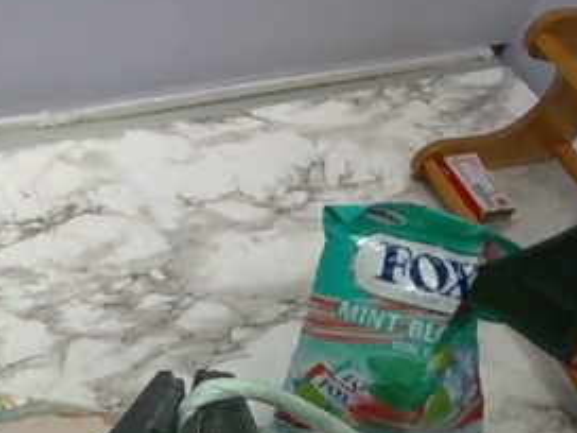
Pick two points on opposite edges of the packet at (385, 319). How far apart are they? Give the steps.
Actual size ≈ 9.3 cm
Endpoints: (308, 302), (478, 340)
Apparent size = √((478 - 308)² + (340 - 302)²) = 174 px
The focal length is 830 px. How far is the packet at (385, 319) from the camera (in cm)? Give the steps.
Distance from the camera = focal length · actual size / apparent size = 830 · 9.3 / 174 = 44.4 cm
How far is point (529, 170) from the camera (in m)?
0.789
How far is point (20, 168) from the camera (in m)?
0.629
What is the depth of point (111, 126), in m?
0.684
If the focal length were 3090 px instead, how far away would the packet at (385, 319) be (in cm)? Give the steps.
Distance from the camera = focal length · actual size / apparent size = 3090 · 9.3 / 174 = 165.2 cm
